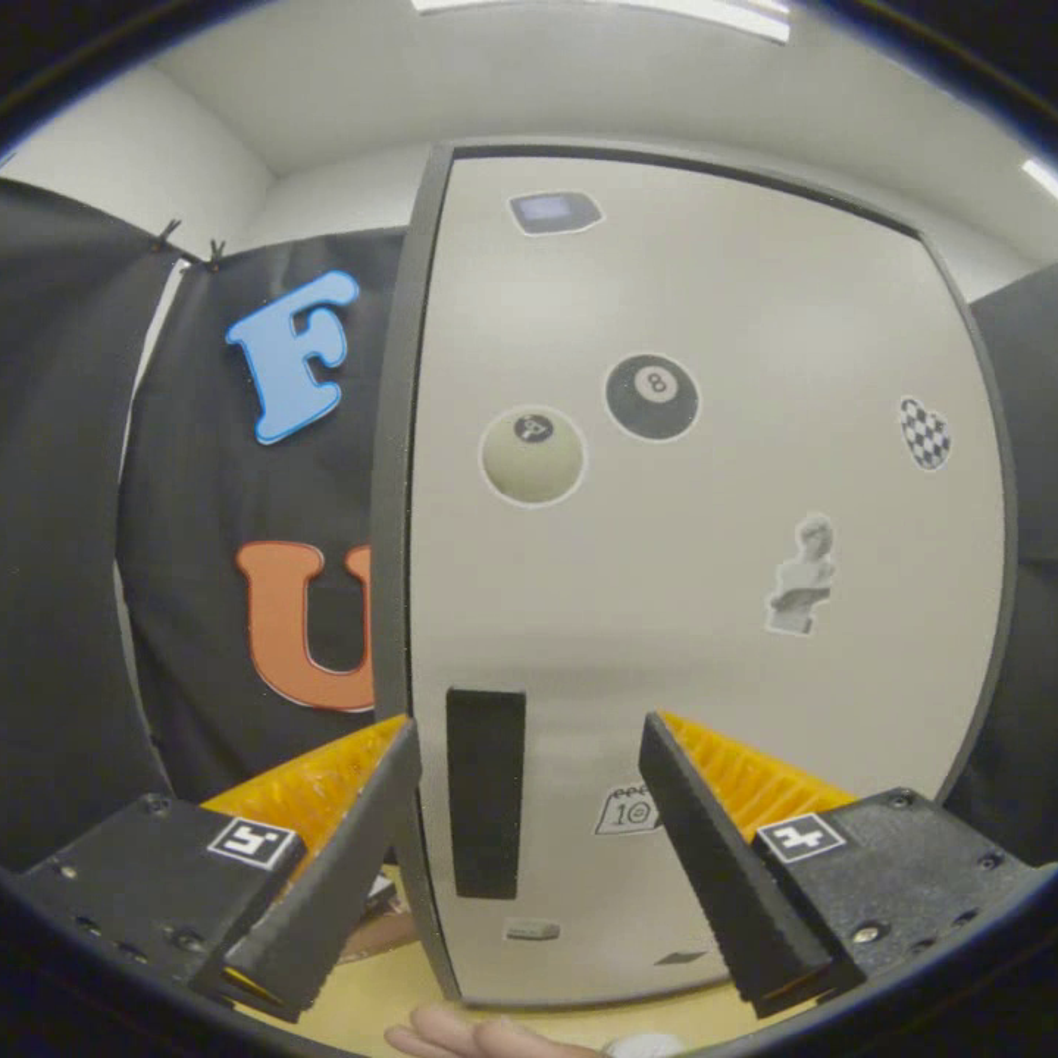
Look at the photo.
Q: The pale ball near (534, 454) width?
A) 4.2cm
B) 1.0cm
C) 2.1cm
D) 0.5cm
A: A
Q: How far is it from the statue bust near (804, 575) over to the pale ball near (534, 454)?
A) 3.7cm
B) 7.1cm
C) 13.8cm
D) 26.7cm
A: C
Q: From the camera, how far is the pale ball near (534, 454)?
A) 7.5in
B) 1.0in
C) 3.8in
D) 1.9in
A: A
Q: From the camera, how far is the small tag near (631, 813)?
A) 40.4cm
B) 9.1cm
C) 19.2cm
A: C
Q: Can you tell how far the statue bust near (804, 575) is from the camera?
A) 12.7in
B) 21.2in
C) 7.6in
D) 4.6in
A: C
